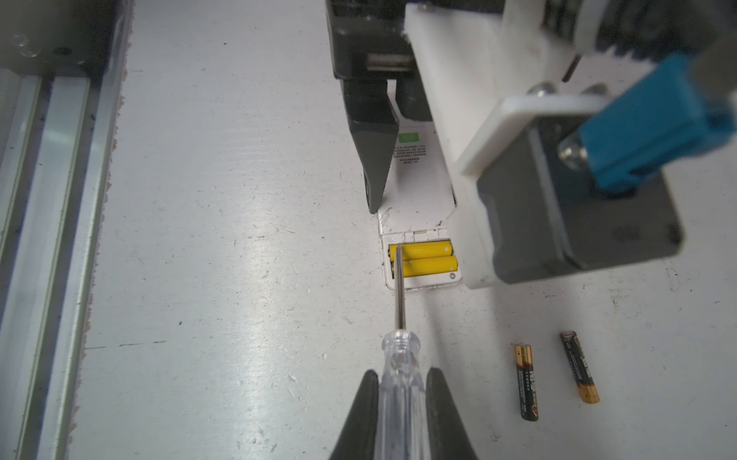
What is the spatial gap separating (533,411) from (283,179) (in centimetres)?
22.3

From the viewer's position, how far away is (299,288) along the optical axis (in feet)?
0.57

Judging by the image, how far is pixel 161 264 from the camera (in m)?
0.17

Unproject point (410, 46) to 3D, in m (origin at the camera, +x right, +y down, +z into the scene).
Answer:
(0.006, -0.067, 0.093)

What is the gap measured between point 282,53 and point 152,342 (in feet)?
0.72

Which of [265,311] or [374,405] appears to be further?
[265,311]

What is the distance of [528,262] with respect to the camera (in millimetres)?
58

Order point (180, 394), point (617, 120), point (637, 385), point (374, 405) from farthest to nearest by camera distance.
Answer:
point (637, 385)
point (180, 394)
point (374, 405)
point (617, 120)

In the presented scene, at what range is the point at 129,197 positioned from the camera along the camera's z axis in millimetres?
174

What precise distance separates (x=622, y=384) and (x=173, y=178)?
345 millimetres

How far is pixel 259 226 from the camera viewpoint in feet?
0.59

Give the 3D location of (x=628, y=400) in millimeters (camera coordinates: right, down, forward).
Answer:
(165, 104, 180)

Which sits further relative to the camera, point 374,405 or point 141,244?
point 141,244

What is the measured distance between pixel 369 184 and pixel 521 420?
173 millimetres

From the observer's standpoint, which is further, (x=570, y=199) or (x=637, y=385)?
(x=637, y=385)

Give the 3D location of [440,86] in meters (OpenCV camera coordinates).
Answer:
(0.015, -0.045, 0.078)

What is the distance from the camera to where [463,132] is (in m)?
0.07

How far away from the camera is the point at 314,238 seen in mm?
181

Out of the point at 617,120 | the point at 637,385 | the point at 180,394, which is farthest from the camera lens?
the point at 637,385

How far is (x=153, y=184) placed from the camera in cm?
17.8

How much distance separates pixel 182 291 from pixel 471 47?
201 mm

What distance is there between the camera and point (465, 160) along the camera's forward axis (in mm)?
70

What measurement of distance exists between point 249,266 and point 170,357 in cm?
6.6
